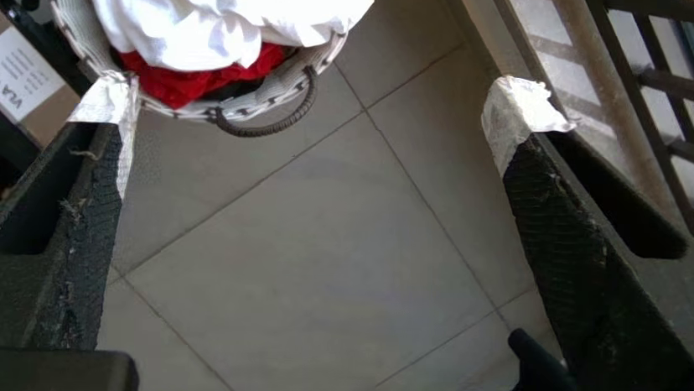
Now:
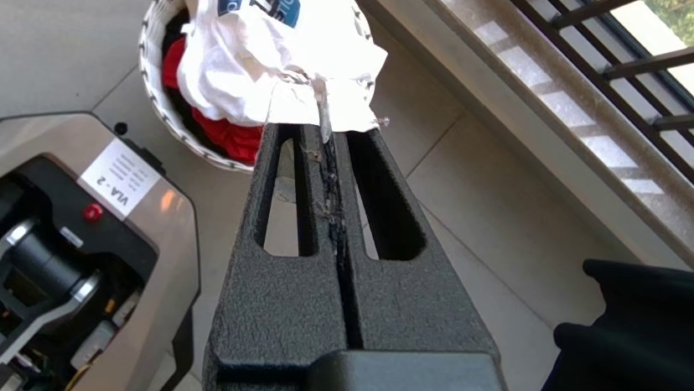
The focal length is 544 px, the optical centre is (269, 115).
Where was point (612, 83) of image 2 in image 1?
[644, 90]
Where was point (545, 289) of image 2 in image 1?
[483, 241]
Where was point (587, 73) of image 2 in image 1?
[620, 67]
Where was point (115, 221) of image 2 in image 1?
[6, 123]
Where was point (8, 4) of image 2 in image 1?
out of view
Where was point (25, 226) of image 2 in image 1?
out of view
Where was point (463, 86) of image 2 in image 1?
[471, 22]
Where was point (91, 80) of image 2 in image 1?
out of view
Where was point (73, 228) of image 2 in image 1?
out of view
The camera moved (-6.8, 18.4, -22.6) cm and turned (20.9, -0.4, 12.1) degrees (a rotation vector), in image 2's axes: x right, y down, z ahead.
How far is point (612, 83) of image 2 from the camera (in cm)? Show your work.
Match in image 1: (644, 90)
Lens distortion: small
With the camera's turn undone = (644, 90) rotated by (-20.9, 0.4, -12.1) degrees = (666, 210)
Parallax in y = 210 − 83 = 127 px
Pixels from centre = 210 − 115 = 95 px
Depth = (focal length × move down − pixels from centre × move ahead) / parallax = (544 × 18.4 − 95 × (-22.6)) / 127 = (10009.6 − (-2147)) / 127 = 12156.6 / 127 = 95.7 cm
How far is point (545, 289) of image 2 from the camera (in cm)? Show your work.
Match in image 1: (483, 241)
Lens distortion: small
With the camera's turn undone = (483, 241) rotated by (-20.9, 0.4, -12.1) degrees = (569, 419)
Parallax in y = 419 − 289 = 130 px
Pixels from centre = 419 − 115 = 304 px
Depth = (focal length × move down − pixels from centre × move ahead) / parallax = (544 × 18.4 − 304 × (-22.6)) / 130 = (10009.6 − (-6870.4)) / 130 = 16880 / 130 = 129.8 cm
